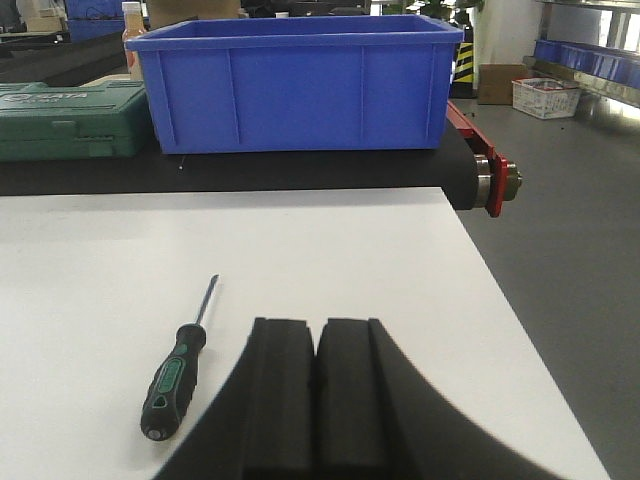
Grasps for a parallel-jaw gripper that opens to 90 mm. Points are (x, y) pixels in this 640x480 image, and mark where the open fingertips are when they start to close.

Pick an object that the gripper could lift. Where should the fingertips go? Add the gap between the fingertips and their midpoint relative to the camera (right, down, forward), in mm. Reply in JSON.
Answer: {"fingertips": [[128, 396], [229, 377]], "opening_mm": 75, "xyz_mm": [-107, 126, 380]}

